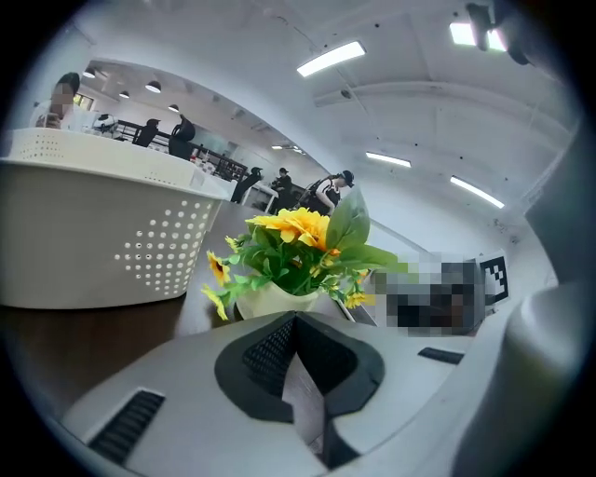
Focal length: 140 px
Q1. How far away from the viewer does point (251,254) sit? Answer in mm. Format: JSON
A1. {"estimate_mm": 149}

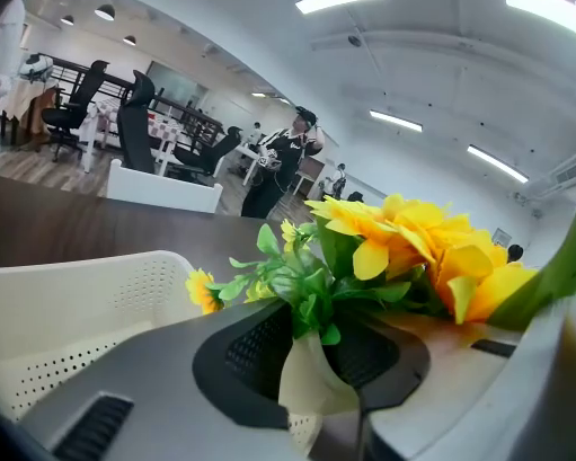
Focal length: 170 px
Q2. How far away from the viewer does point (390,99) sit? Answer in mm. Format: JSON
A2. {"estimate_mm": 2638}

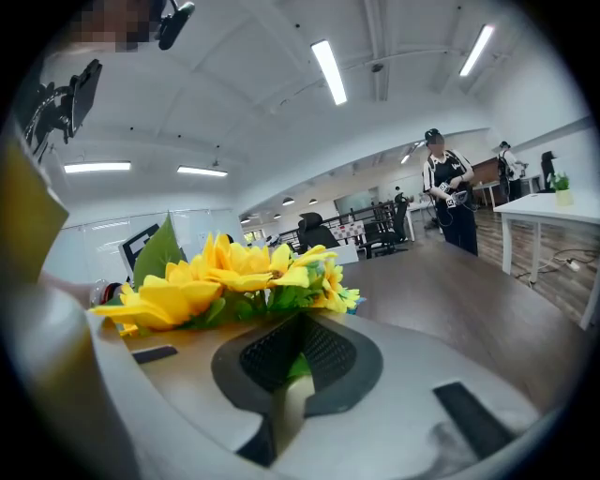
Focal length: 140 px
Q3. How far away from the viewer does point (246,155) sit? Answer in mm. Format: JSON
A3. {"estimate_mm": 3754}

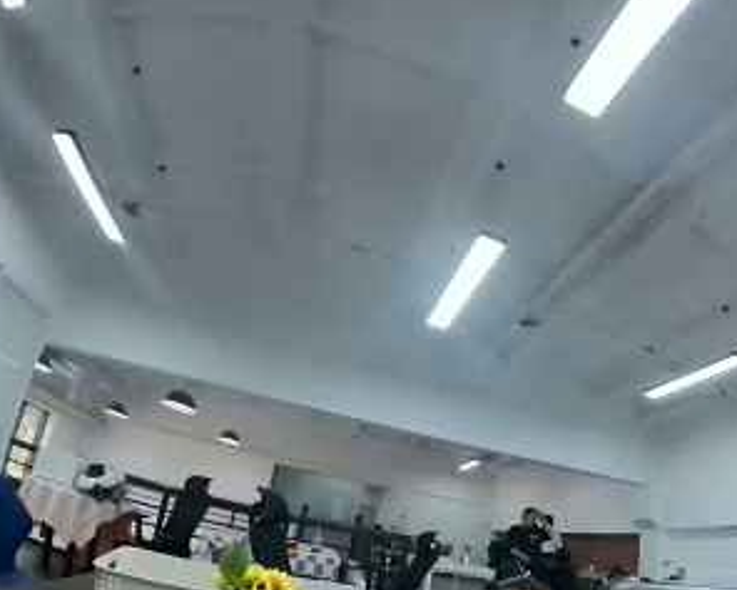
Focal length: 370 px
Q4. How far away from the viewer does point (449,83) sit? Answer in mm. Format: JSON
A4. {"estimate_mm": 2544}

